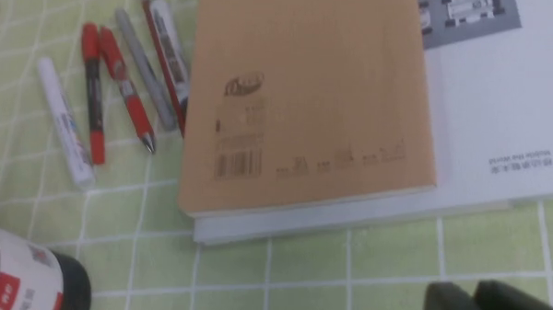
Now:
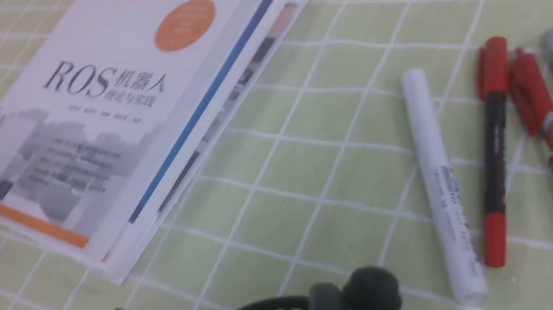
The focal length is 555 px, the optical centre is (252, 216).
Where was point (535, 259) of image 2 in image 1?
[120, 151]
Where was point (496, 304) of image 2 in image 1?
[102, 184]
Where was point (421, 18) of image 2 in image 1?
[51, 23]
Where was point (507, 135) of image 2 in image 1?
[101, 83]
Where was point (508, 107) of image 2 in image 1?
[101, 66]
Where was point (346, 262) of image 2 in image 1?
[22, 195]
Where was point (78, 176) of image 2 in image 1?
out of view
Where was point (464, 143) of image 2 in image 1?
[80, 96]
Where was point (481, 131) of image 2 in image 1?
[88, 85]
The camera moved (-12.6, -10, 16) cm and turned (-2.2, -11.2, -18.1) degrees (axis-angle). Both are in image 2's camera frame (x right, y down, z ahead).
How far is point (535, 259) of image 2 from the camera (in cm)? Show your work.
Match in image 1: (120, 151)
Lens distortion: small
With the camera's turn undone = (120, 151) rotated by (2.2, 11.2, 18.1) degrees = (258, 111)
Disparity in x = 258 - 535 = -277 px
Pixels from centre = 258 - 252 = 6 px
Depth = (focal length * move right - pixels from centre * move ahead) / disparity = (555 * (-12.6) - 6 * 16) / (-277) = (-6993 - 96) / (-277) = -7089 / (-277) = 25.6 cm
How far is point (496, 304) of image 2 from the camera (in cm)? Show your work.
Match in image 1: (102, 184)
Lens distortion: small
With the camera's turn undone = (102, 184) rotated by (2.2, 11.2, 18.1) degrees = (232, 137)
Disparity in x = 232 - 496 = -264 px
Pixels from centre = 232 - 252 = -20 px
Depth = (focal length * move right - pixels from centre * move ahead) / disparity = (555 * (-12.6) - (-20) * 16) / (-264) = (-6993 - (-320)) / (-264) = -6673 / (-264) = 25.3 cm
